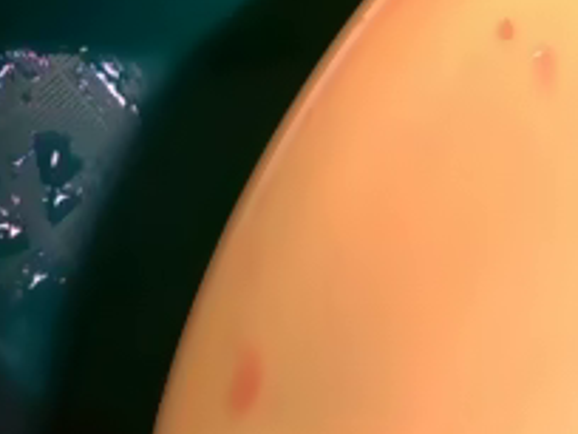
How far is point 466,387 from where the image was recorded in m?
0.11

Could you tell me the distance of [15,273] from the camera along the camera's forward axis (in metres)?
0.10

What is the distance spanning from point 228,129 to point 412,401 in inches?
1.42

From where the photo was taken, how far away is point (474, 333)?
4.18 inches

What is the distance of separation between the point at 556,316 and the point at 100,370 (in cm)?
5.2

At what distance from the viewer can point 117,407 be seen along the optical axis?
0.340ft

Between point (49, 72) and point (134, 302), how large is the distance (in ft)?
0.09

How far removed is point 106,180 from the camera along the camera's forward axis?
10.2cm

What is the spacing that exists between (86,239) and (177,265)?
0.036 feet

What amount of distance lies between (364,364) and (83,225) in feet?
0.11

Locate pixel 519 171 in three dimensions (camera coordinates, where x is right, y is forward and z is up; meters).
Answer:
(0.025, 0.106, 0.005)

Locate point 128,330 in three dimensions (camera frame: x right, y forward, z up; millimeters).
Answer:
(-18, 104, -13)

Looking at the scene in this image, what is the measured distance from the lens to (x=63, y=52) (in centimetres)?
9.9

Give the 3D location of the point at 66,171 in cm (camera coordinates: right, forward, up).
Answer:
(-2.5, 10.0, 0.5)

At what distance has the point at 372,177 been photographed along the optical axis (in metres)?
0.10

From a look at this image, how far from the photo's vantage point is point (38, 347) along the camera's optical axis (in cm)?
10.0

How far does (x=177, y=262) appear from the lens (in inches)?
4.15
